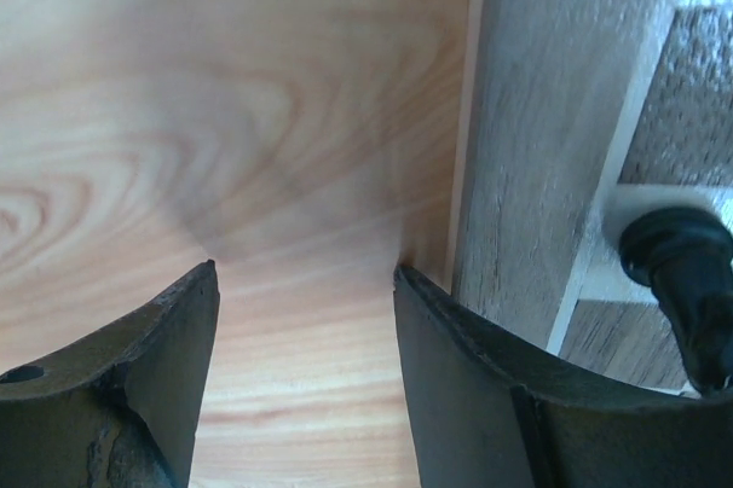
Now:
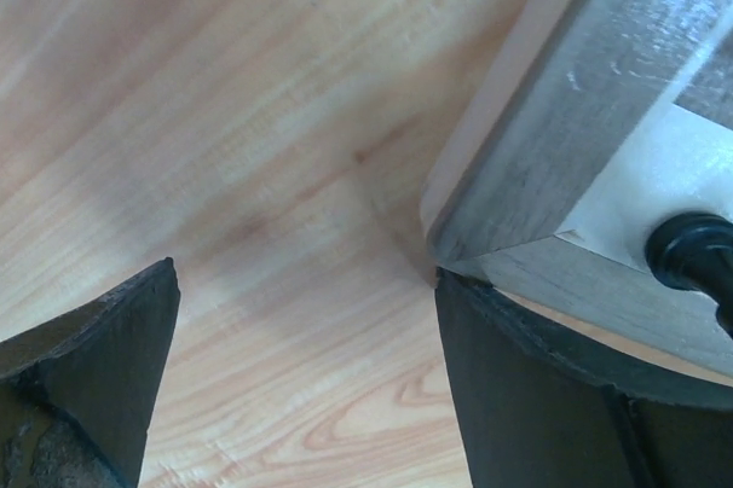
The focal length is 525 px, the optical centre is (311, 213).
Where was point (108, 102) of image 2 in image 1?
[326, 320]
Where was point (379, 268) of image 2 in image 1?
hidden
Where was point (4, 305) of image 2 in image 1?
hidden
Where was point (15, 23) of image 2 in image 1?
[276, 265]
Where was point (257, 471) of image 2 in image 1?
out of view
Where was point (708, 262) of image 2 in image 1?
moved
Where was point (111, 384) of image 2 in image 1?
on the gripper
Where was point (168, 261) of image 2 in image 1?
moved
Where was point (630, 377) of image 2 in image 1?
on the gripper
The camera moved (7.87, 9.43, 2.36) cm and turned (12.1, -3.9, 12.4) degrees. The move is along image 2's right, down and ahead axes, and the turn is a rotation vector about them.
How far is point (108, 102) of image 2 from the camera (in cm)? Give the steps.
Match in image 1: (326, 320)
Lens distortion: small
With the camera's turn undone = (326, 320) rotated by (-12.1, 3.9, -12.4) degrees = (401, 432)
Disparity in y = 432 − 102 = 330 px
Pixels from centre = 432 − 213 = 219 px
Depth = (focal length × move down − pixels from centre × move ahead) / disparity = (525 × 9.43 − 219 × 2.36) / 330 = (4950.75 − 516.84) / 330 = 4433.91 / 330 = 13.4 cm
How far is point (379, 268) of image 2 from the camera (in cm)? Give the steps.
Match in image 1: hidden, so can't triangulate
Estimated depth ≈ 15.2 cm
